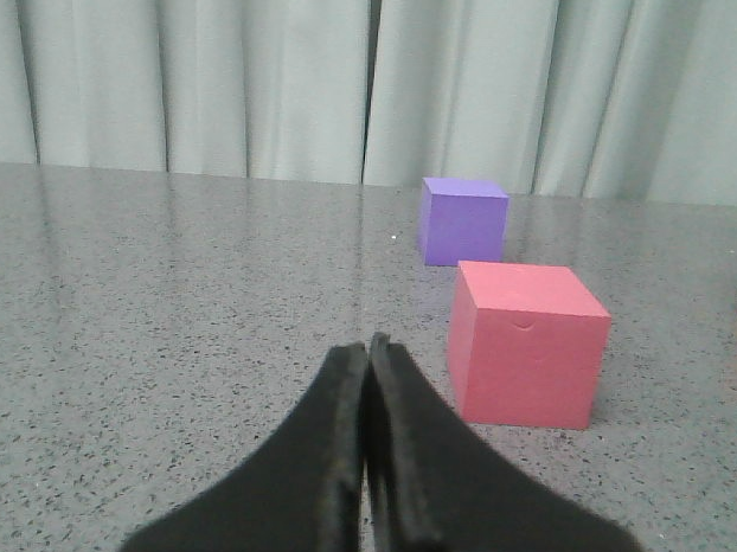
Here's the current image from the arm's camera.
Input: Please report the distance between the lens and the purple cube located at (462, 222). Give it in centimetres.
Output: 45.6 centimetres
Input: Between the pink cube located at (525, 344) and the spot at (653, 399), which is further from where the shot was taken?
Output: The spot at (653, 399)
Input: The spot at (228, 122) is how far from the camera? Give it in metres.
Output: 0.687 metres
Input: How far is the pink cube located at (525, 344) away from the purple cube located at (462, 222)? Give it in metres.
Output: 0.207 metres
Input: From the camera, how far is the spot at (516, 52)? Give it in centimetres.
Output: 65.7 centimetres
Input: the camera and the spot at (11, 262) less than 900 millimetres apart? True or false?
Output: True
